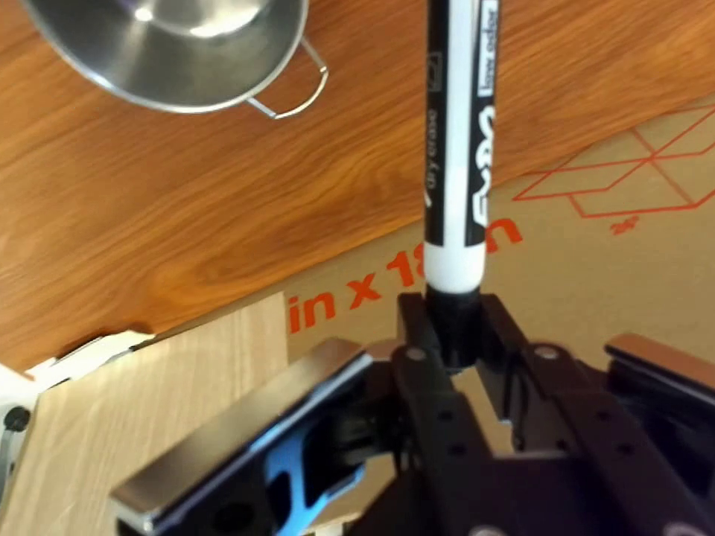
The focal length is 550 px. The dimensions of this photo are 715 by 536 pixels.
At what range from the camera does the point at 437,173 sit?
14.3 centimetres

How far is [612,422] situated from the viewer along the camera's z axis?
94mm

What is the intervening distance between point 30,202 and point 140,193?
0.061 meters

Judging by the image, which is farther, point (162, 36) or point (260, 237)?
point (260, 237)

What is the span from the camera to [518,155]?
12.83 inches

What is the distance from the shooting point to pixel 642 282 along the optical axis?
0.266 m

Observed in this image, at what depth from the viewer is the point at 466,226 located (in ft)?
0.481

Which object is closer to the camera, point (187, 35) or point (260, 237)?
point (187, 35)

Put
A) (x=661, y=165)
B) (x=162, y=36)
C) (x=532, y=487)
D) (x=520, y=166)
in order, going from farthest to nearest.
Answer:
(x=520, y=166)
(x=661, y=165)
(x=162, y=36)
(x=532, y=487)

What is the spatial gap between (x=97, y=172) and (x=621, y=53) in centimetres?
29.1

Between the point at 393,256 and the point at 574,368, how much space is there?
23.1cm

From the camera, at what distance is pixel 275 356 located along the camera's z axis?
1.134ft

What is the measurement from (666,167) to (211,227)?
0.265 metres

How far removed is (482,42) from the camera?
0.416 feet

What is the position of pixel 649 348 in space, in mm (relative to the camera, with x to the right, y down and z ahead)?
(66, 18, 124)

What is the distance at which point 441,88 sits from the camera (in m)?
0.133

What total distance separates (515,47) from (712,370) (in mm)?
214

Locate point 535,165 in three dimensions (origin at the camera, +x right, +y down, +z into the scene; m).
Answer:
(0.108, -0.062, 0.332)

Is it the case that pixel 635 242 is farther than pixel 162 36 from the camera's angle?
Yes

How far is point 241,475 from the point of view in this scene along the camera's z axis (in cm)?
9.5

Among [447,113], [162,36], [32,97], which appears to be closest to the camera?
[447,113]

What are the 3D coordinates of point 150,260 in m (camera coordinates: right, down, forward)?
(-0.133, -0.005, 0.354)

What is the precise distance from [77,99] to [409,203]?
0.191 m
